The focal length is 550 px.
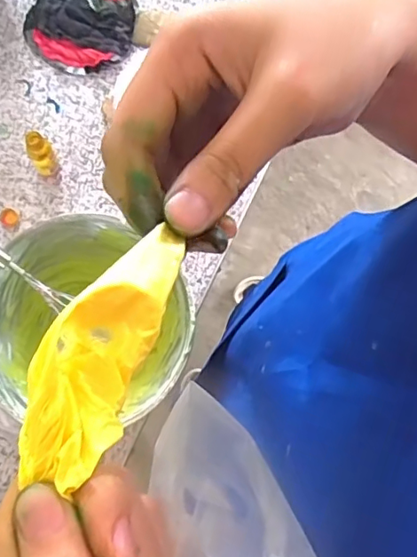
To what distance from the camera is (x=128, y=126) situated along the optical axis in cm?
18.1

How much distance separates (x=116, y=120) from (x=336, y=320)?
0.156 meters

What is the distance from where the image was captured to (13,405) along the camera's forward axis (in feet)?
1.906

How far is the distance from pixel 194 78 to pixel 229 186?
39 millimetres

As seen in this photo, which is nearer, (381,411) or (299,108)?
(299,108)

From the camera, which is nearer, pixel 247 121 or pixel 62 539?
pixel 62 539

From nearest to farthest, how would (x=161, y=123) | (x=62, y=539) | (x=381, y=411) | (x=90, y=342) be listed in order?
(x=62, y=539)
(x=90, y=342)
(x=161, y=123)
(x=381, y=411)

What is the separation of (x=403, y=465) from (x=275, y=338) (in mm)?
139

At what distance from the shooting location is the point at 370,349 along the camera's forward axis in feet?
0.804

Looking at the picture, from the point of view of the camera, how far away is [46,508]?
145 millimetres

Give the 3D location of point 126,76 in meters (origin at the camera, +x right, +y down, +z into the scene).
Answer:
(-0.114, -0.278, 0.752)

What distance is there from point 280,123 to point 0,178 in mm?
615

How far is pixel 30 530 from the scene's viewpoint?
0.143 metres

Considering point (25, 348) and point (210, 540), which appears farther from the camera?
point (25, 348)

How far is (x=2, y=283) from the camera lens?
613mm

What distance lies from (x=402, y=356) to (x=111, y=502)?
134 millimetres

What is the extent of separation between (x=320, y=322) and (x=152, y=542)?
16.2 centimetres

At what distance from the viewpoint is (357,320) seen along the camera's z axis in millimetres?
261

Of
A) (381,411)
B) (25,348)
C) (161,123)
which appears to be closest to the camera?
(161,123)

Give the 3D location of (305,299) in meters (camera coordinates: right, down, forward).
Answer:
(0.055, 0.013, 0.323)

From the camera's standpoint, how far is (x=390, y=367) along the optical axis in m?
0.230

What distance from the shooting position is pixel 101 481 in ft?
0.489

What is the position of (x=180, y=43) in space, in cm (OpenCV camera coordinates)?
(-0.9, -7.7, 18.0)
